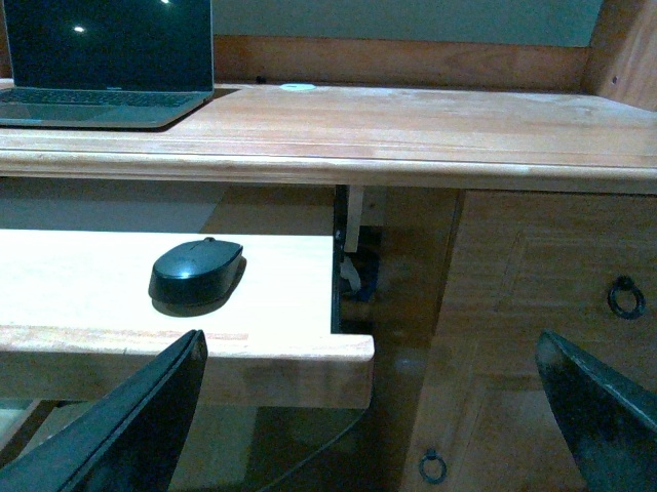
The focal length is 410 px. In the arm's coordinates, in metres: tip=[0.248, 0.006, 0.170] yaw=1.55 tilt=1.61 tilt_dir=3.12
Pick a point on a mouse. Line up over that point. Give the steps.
Mouse: at (197, 272)
Going straight down, the gripper lands at: (358, 465)
Error right in the picture ≈ -0.106 m
Error up in the picture ≈ 0.175 m
Picture right, in the arm's axes = (cos(yaw), sin(yaw)) = (cos(1.55), sin(1.55)) = (0.021, 1.000)
Picture up, in the arm's axes = (-sin(yaw), cos(yaw)) = (-1.000, 0.021)
Move = error right × picture right + error up × picture up = -0.106 × (0.021, 1.000) + 0.175 × (-1.000, 0.021) = (-0.177, -0.102) m
Target = tip + move = (0.248, 0.006) + (-0.177, -0.102) = (0.071, -0.096) m
Length of the move = √((-0.177)² + (-0.102)²) = 0.204 m
Lined up already (within 0.02 m)? 0.204 ≥ 0.02, so no
